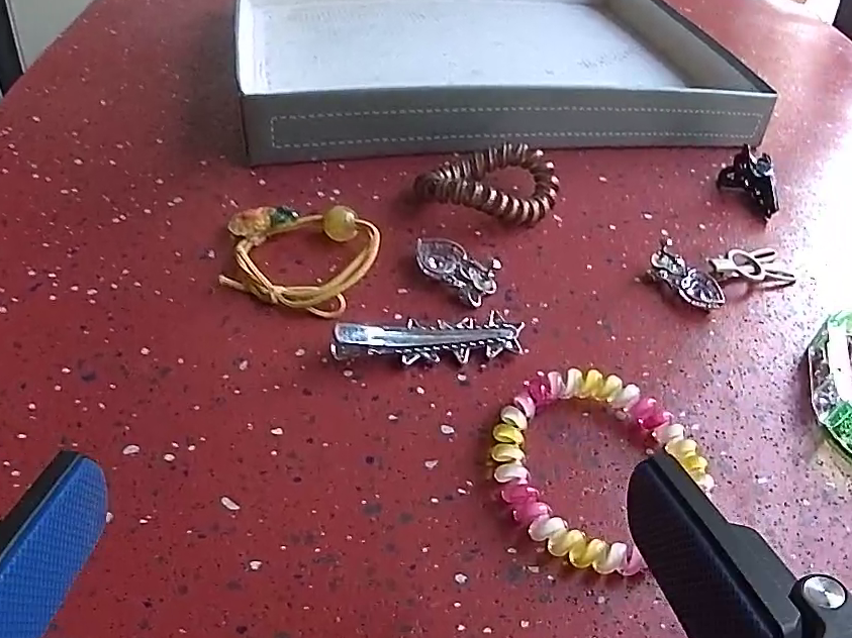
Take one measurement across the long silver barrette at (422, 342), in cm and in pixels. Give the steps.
Real span ~ 6.2 cm
Edge pixels: (330, 347), (519, 338)
Span in pixels = sqrt((519 - 330)**2 + (347 - 338)**2) = 189 px
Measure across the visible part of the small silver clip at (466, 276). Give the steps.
Real span ~ 3.2 cm
Edge pixels: (414, 254), (496, 289)
Span in pixels = sqrt((496 - 414)**2 + (289 - 254)**2) = 89 px
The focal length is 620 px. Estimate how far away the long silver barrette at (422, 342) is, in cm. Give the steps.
Depth = focal length * real span / span in pixels = 620 * 6.2 / 189 = 20.3 cm
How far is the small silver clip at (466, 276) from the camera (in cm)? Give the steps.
Depth = focal length * real span / span in pixels = 620 * 3.2 / 89 = 22.3 cm
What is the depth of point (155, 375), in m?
0.19
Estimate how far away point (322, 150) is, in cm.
27.3
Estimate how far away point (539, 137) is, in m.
0.28
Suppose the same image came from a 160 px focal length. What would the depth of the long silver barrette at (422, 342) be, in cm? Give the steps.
Depth = focal length * real span / span in pixels = 160 * 6.2 / 189 = 5.2 cm
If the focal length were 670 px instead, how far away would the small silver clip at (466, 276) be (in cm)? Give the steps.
Depth = focal length * real span / span in pixels = 670 * 3.2 / 89 = 24.1 cm
